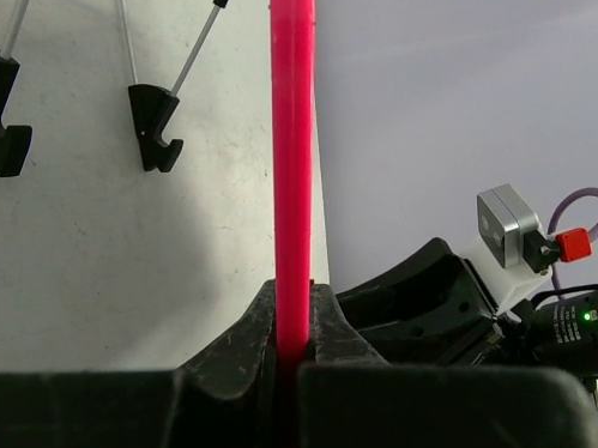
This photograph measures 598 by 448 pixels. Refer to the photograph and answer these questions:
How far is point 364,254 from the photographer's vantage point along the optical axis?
874 mm

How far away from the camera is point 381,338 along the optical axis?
0.974ft

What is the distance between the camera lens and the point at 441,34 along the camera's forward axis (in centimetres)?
81.9

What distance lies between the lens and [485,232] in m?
0.311

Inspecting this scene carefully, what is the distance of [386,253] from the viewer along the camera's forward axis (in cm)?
86.0

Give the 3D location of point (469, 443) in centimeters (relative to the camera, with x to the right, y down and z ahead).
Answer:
(1.1, 1.5, 3.1)

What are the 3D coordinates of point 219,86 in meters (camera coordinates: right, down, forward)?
(-0.088, -0.154, 0.537)

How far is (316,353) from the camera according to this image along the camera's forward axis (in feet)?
0.291

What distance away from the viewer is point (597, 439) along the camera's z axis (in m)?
0.031

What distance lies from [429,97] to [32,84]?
0.667 metres

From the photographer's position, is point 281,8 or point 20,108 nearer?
point 281,8

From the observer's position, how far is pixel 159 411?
0.124ft

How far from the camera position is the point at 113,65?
15.04 inches

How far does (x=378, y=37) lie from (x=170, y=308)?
2.148ft

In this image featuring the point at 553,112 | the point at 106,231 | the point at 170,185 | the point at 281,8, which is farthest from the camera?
the point at 553,112

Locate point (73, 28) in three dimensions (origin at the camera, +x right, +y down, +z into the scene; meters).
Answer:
(-0.161, -0.141, 0.347)

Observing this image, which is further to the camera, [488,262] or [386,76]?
[386,76]

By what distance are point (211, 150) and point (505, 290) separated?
0.333 m

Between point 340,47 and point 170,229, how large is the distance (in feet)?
1.943

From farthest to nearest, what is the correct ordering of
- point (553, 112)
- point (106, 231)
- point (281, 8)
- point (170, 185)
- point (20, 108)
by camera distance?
point (553, 112) → point (170, 185) → point (106, 231) → point (20, 108) → point (281, 8)

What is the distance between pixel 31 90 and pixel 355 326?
26.7 cm

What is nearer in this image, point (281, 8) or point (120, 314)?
point (281, 8)

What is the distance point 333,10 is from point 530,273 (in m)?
0.739
